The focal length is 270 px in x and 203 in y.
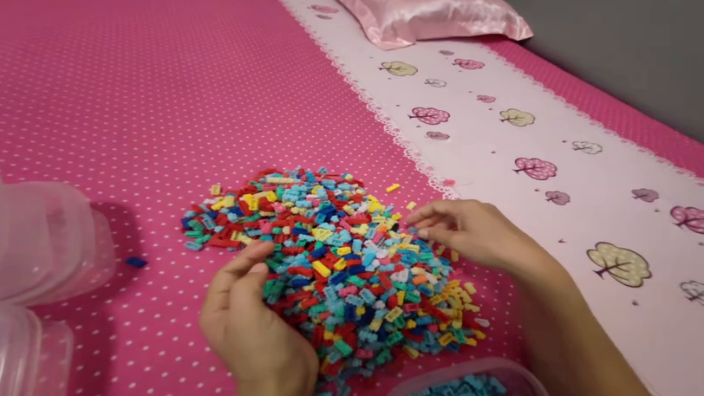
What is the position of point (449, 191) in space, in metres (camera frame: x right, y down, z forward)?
(0.137, -0.012, 0.361)

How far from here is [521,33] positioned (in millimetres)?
733

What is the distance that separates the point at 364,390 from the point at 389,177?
0.29 m

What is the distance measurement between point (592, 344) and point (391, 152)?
34.6 centimetres

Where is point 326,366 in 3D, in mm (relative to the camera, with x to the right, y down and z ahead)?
(-18, 167, 206)

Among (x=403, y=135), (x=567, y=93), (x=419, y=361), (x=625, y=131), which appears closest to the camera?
(x=419, y=361)

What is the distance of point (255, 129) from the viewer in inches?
16.31

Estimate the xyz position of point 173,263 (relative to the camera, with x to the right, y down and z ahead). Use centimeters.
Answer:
(-15.9, 7.9, 27.5)

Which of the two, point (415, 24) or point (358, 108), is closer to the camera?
point (358, 108)

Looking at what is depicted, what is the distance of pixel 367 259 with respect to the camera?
23.4 cm

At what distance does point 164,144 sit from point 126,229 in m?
0.15

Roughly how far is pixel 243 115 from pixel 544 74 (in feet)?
2.37

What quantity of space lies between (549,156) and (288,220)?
0.46m

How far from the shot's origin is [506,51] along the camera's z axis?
0.71 m

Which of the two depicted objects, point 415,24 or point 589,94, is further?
point 415,24

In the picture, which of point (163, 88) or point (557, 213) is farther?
point (163, 88)

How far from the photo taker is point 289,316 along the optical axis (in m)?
0.24

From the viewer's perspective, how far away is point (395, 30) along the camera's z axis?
669 millimetres

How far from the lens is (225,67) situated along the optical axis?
51.9 cm

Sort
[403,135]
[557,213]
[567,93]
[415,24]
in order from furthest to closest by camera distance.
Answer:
[415,24]
[567,93]
[403,135]
[557,213]

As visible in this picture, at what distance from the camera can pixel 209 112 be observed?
1.414 feet

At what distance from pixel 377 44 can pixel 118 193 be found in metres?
0.68

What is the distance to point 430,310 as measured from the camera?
0.748 feet
